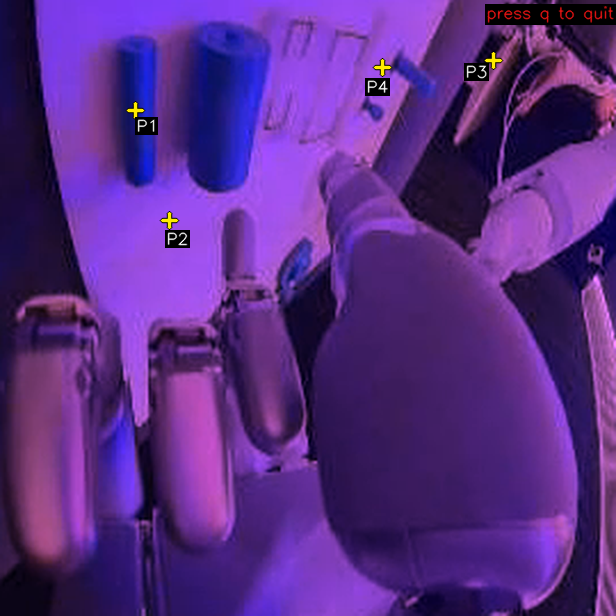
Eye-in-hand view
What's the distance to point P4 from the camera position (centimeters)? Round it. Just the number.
24
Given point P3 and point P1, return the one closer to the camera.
point P1
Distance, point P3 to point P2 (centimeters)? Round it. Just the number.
175
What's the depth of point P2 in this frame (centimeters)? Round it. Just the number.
17
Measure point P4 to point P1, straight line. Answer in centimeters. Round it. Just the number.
24
